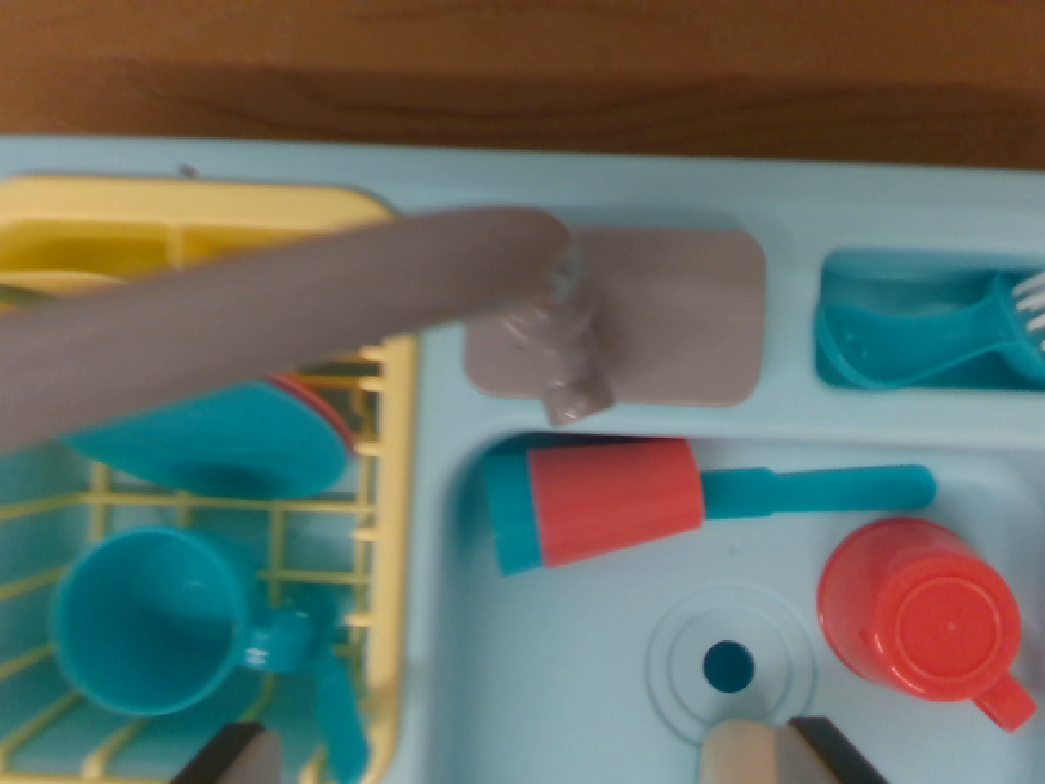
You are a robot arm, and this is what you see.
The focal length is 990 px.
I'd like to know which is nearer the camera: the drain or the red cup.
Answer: The red cup is in front.
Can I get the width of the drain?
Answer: Approximately 2.3 in.
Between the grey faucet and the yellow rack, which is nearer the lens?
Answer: Should be the grey faucet.
